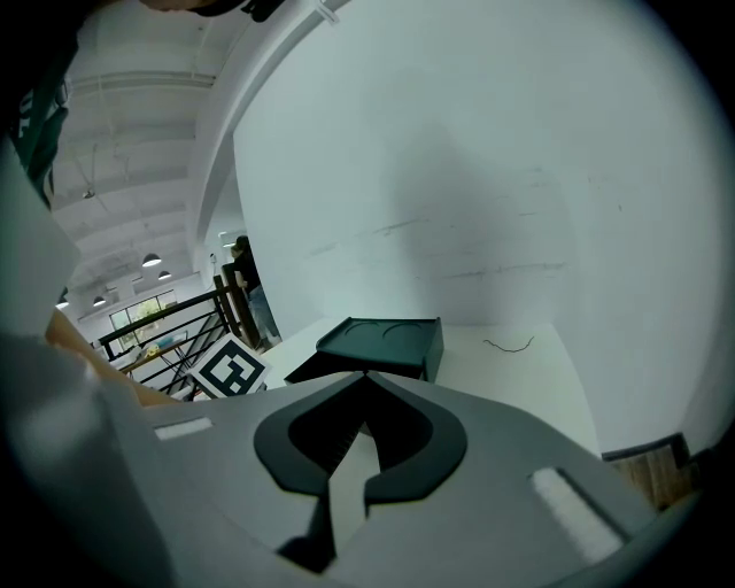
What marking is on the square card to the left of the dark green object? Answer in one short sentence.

It has a black and white blocky square marker pattern.

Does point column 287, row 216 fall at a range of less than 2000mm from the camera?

Yes

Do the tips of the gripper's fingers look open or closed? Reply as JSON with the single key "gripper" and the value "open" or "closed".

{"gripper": "closed"}

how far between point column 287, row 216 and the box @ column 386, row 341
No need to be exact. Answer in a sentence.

It comes to 667mm.

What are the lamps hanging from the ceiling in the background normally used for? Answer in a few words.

Lighting the room

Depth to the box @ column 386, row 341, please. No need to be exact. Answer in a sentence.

The box @ column 386, row 341 sits about 338mm away.

